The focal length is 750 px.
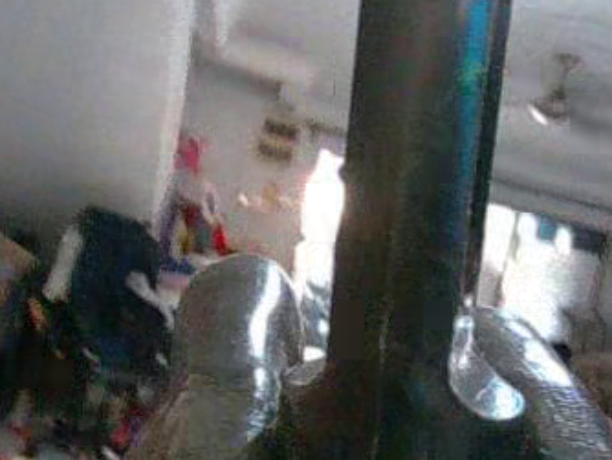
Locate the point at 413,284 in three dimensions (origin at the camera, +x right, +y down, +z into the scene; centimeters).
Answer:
(0.8, 0.4, 5.7)

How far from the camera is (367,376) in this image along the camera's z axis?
59 mm

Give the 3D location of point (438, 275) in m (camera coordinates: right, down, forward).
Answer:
(0.010, 0.004, 0.057)

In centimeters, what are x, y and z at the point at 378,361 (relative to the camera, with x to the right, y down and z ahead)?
(0.6, 1.0, 5.8)

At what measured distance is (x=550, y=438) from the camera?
6.4 cm

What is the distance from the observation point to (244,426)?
6.4 cm

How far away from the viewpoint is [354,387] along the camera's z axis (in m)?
0.06

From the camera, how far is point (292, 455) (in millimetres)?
62

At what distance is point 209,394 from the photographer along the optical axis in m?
0.07

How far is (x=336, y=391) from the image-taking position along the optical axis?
60 millimetres

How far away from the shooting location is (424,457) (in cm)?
5.8

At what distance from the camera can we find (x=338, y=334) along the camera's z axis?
61mm
